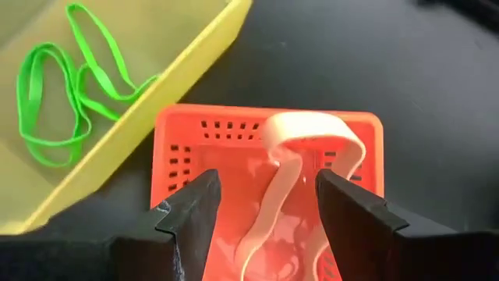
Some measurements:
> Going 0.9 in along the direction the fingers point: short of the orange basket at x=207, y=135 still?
yes
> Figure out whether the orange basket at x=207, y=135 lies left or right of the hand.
left
